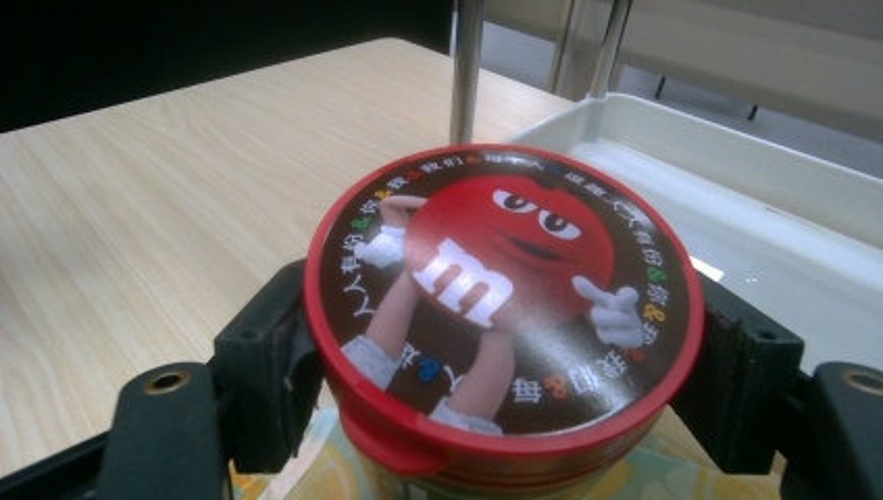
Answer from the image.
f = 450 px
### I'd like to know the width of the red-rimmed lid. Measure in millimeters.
64

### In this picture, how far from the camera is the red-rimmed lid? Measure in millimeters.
73

